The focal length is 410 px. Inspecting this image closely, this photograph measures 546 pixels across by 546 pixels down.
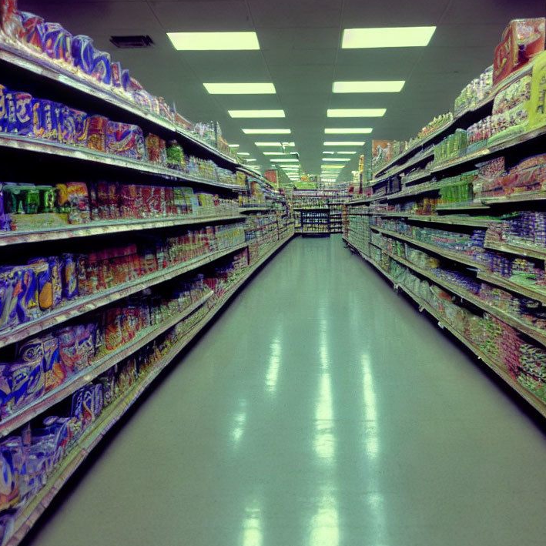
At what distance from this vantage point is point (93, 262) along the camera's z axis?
7.25 feet

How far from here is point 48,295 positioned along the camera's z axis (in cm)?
177

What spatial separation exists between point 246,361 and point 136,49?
180 inches

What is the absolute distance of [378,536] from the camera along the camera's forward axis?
1536 mm

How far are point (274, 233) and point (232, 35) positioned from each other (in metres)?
7.18

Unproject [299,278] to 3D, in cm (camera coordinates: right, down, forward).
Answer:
(49, 10, 752)

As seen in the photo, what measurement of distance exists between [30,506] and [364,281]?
623 cm

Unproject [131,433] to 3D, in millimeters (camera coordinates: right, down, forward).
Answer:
(-799, 903, 2293)

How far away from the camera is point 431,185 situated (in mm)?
4304

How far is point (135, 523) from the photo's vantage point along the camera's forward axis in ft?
5.26

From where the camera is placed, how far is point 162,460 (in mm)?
2013

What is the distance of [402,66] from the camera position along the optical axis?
20.8ft

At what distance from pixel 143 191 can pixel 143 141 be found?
1.09 feet

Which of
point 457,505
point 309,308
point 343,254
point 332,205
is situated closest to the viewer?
point 457,505

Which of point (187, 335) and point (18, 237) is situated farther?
point (187, 335)

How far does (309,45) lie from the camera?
5.54 meters

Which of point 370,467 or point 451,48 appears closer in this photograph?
point 370,467

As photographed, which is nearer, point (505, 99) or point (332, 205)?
point (505, 99)

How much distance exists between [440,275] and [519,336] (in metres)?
1.61

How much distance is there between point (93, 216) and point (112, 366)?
2.71 ft

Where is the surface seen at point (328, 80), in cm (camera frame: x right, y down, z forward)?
(92, -319, 693)

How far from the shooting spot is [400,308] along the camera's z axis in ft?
17.0

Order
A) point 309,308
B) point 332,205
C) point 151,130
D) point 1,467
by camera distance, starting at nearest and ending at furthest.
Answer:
point 1,467 < point 151,130 < point 309,308 < point 332,205
